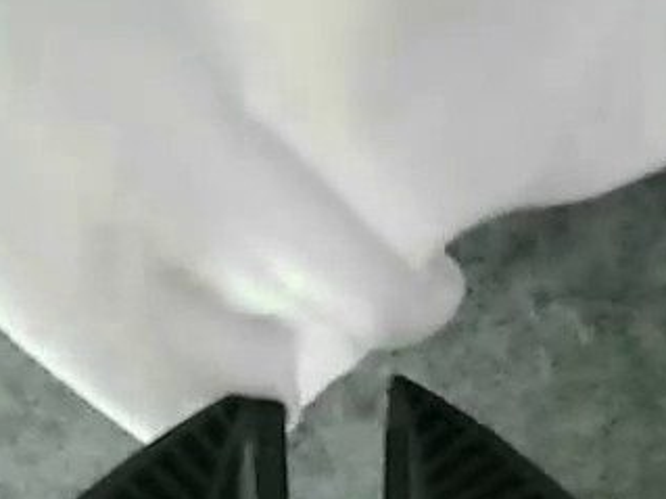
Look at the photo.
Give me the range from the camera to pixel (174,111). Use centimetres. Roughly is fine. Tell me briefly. The depth is 12 centimetres.
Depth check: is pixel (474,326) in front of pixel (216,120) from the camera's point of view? No.
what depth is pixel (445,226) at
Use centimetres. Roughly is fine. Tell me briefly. I'd estimate 13 centimetres.
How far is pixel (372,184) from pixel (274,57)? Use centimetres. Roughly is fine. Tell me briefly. Best guess: 2 centimetres.
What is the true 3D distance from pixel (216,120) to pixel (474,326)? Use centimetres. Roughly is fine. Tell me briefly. Around 6 centimetres.
